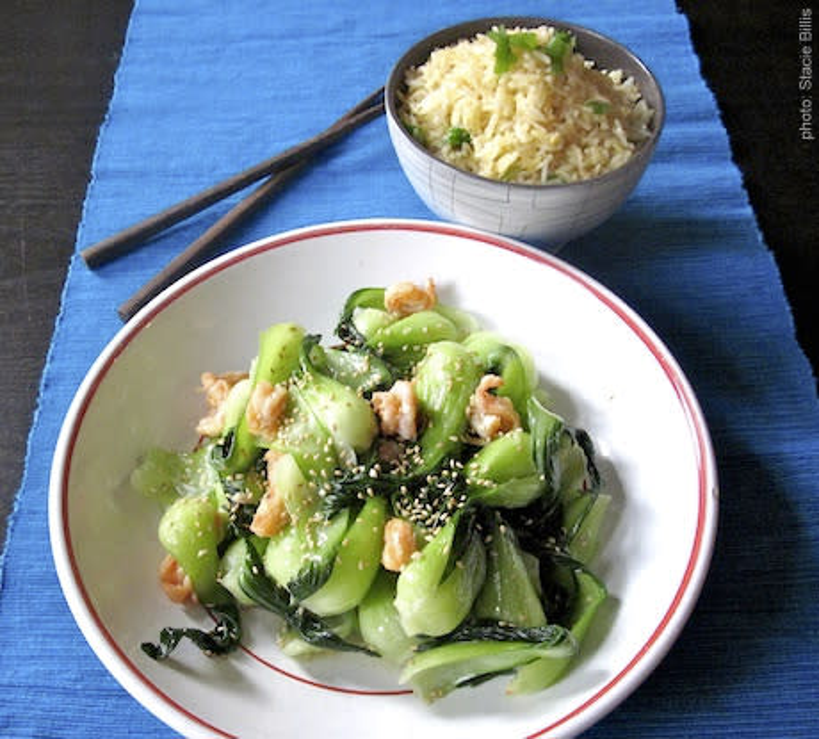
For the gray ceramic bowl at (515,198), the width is 110 mm.
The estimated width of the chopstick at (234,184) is 8 mm.
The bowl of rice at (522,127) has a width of 121 mm.
